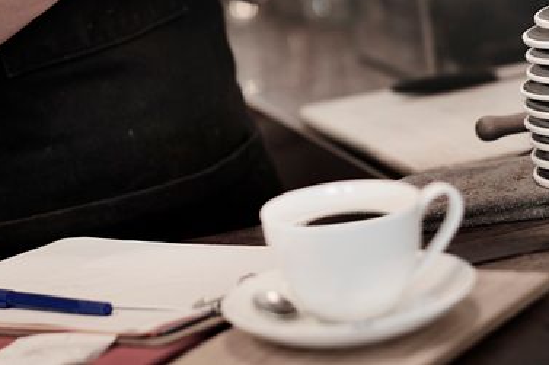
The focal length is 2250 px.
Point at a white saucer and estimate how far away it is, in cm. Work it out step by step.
Position in the image: (357, 333)
Endpoints: (229, 322), (471, 290)
Apparent size = √((471 - 229)² + (322 - 290)²) = 244 px
Real size ≈ 13.9 cm
Distance from the camera = focal length · real size / apparent size = 2250 · 13.9 / 244 = 128.2 cm
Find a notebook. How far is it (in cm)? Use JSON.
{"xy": [83, 279], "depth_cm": 148.3}
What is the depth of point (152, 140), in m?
1.845
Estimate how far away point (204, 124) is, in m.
1.881
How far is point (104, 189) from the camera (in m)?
1.827
